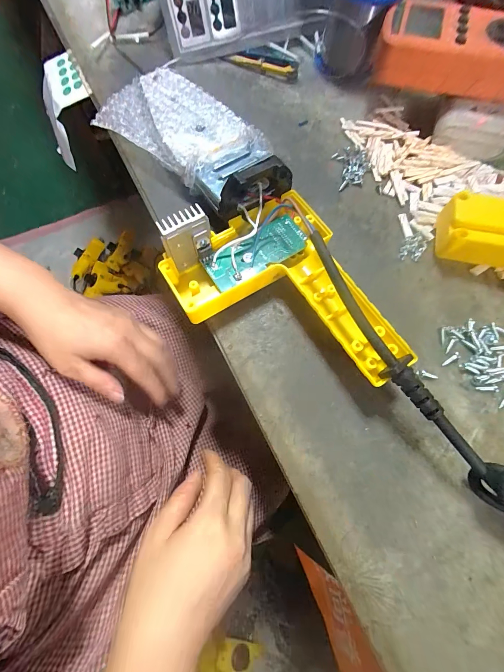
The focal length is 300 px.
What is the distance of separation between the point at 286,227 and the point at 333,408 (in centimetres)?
13.7

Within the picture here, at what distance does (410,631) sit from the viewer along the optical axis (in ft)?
0.532

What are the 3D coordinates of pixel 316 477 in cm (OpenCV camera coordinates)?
(4.0, 8.8, 18.3)

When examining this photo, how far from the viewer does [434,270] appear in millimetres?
238

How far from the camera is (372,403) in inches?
7.90

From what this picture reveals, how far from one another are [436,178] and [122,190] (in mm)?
1081

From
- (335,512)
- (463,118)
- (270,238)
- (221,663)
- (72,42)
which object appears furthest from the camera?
(221,663)

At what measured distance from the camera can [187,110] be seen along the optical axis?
24.7 cm

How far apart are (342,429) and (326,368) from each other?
0.136 ft

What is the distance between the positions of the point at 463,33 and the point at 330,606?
730 mm

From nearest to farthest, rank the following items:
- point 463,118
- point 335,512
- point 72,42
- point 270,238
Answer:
point 335,512 → point 270,238 → point 463,118 → point 72,42

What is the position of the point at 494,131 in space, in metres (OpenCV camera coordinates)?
(0.211, -0.179, 0.258)

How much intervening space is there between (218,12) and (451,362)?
381 mm

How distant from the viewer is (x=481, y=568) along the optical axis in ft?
0.564

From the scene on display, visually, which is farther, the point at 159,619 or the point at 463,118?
the point at 463,118

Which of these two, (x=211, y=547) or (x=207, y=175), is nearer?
(x=211, y=547)

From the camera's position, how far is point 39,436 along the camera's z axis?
0.243 metres

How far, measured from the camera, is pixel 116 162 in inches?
37.40

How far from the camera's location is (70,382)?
0.275 m

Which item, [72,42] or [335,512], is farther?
[72,42]

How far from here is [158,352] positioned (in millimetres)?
297

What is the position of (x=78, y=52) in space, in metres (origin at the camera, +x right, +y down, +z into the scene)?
(-0.174, -0.285, 0.297)

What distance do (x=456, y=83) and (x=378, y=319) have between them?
0.233 m
